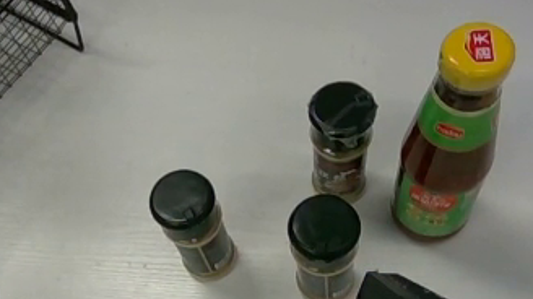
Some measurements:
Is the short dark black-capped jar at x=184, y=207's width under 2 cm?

no

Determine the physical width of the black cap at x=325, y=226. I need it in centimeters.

4 cm

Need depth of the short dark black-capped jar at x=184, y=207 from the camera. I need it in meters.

0.39 m

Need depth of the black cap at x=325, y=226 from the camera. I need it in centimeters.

36 cm

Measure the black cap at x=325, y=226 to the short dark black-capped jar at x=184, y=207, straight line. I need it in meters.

0.08 m

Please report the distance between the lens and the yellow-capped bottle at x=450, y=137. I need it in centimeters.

34 cm

